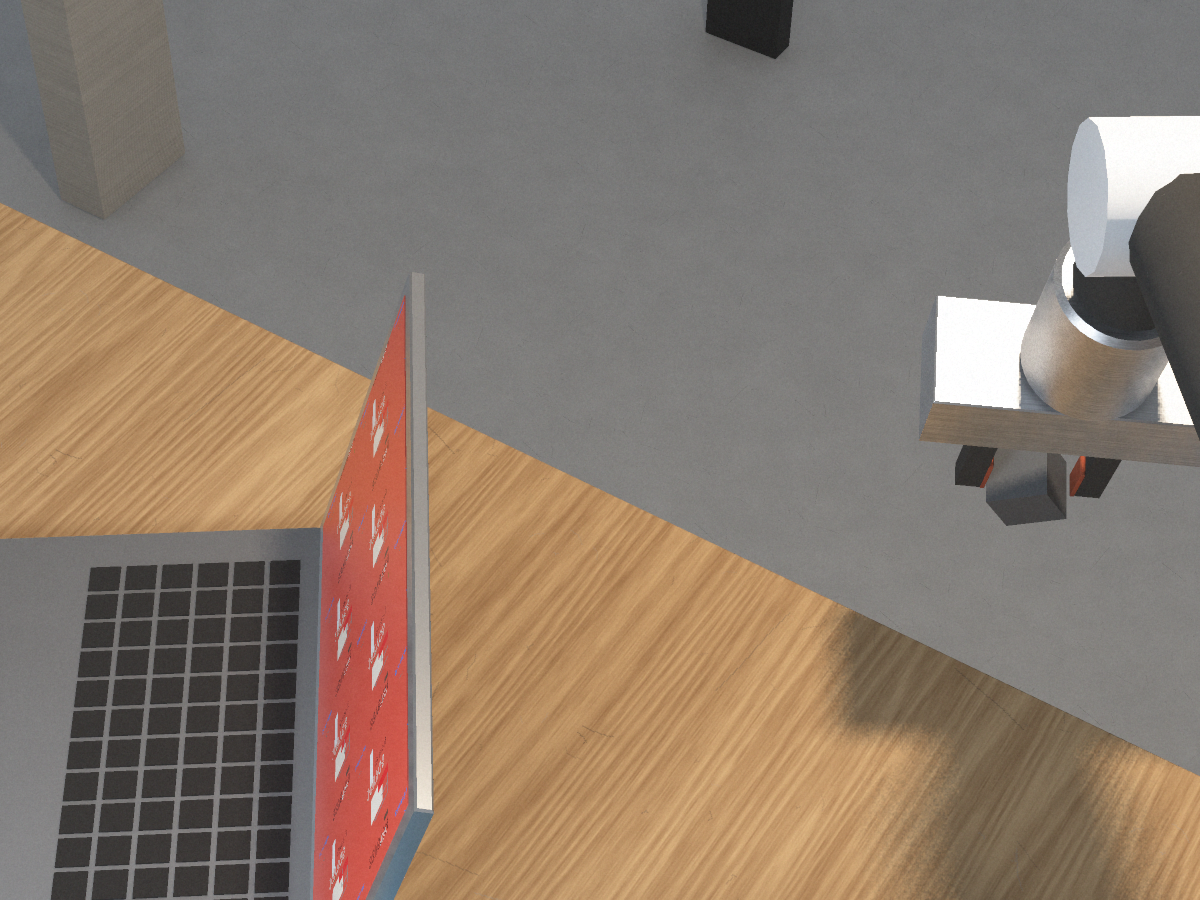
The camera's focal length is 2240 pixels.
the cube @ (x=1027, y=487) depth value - 44.4 inches
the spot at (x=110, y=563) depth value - 47.1 inches
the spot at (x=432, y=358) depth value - 103.5 inches
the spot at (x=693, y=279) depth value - 107.5 inches
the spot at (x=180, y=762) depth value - 43.6 inches
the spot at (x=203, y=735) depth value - 44.1 inches
